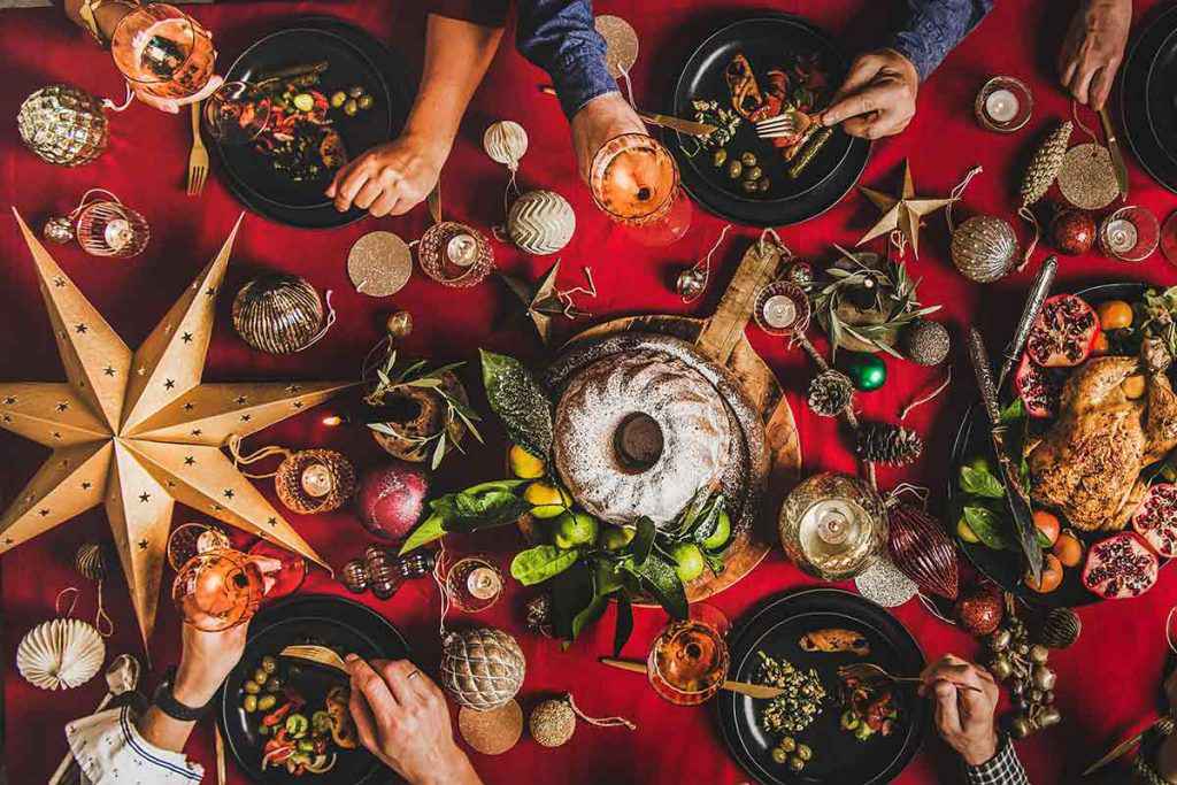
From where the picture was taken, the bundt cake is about 943 millimetres away.
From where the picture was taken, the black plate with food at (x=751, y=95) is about 1046 millimetres away.
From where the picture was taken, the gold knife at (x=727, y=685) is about 1017 millimetres away.
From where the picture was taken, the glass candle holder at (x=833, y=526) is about 981 millimetres away.
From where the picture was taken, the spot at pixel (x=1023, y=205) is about 1045 millimetres away.
